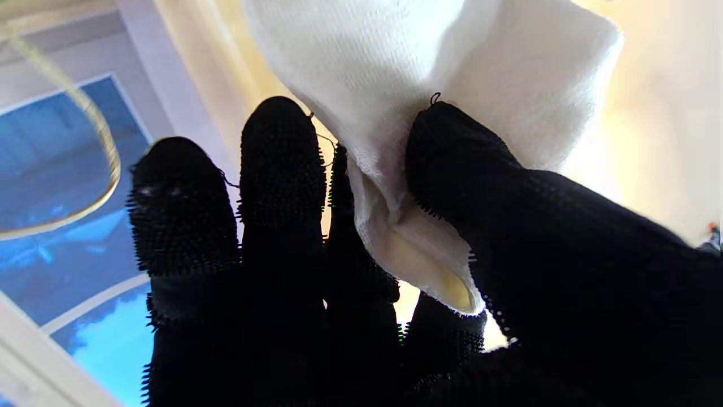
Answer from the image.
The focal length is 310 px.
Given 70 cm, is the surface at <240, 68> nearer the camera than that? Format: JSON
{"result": true}
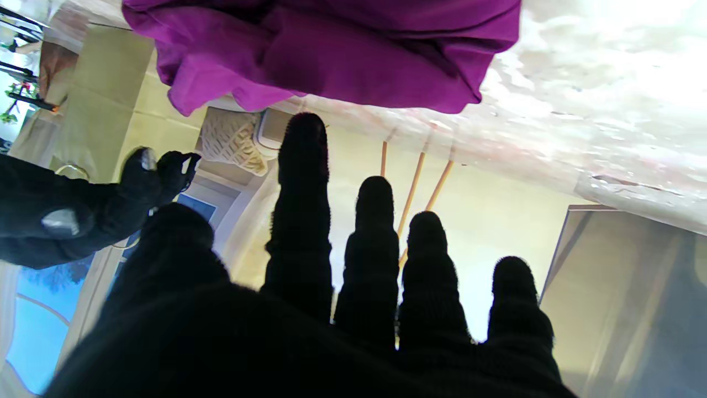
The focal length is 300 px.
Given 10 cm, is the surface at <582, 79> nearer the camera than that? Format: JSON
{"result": false}
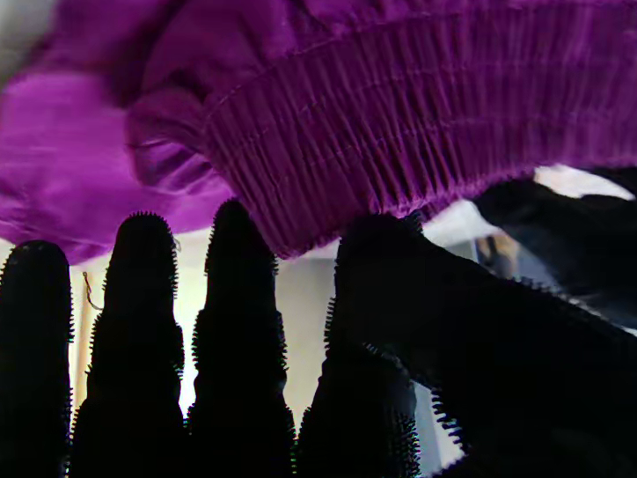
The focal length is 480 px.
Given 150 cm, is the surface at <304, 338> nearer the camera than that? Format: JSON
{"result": true}
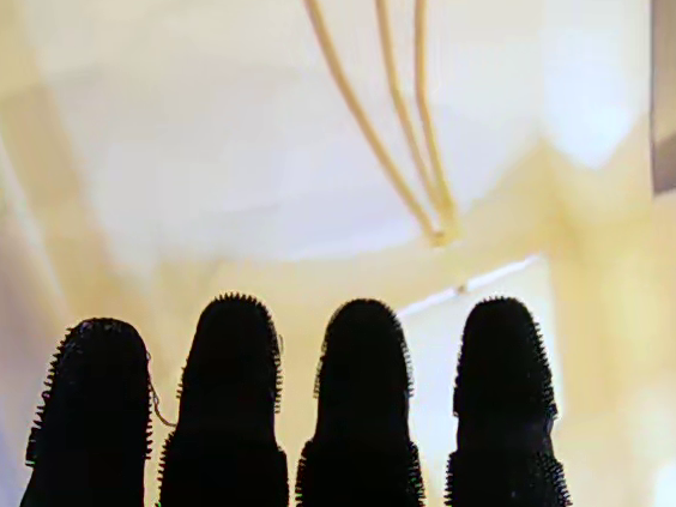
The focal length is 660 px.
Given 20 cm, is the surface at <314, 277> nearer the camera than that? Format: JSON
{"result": false}
